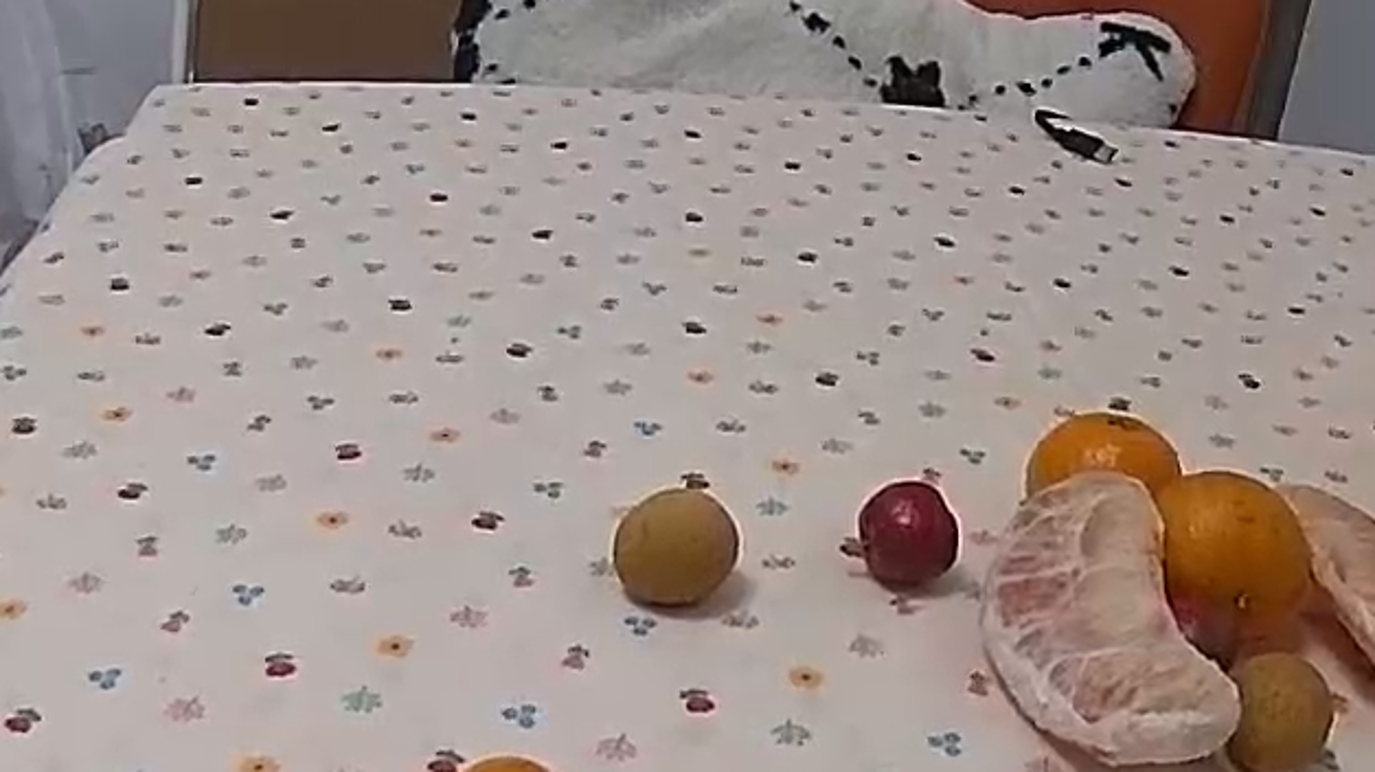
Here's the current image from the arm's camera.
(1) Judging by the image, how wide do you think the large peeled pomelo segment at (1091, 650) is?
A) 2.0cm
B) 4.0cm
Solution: B
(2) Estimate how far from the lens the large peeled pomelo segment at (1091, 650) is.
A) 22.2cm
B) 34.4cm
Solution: B
